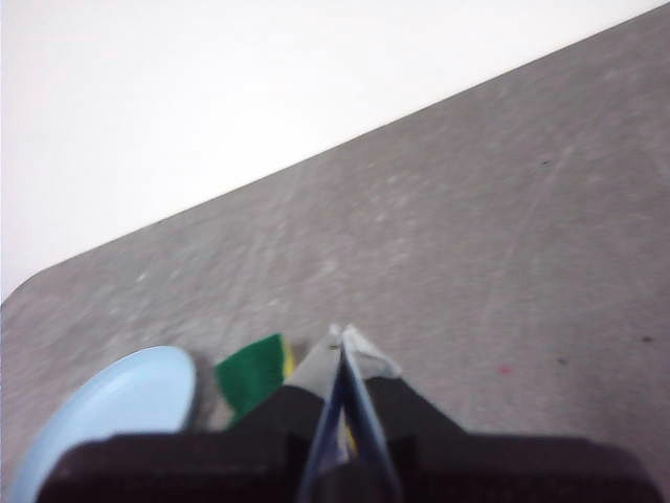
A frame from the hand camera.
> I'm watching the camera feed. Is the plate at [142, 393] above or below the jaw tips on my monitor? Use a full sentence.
The plate at [142, 393] appears below the jaw tips in the image.
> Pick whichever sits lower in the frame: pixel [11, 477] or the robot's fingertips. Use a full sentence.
Pixel [11, 477] is lower in the frame.
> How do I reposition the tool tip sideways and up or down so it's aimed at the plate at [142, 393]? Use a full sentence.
To line the gripper up with the plate at [142, 393], it should move 20.8 cm left and 24.5 cm down.
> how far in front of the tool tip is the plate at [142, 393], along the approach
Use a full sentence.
The gripper's remaining advance to be level with the plate at [142, 393] is 29.1 cm.
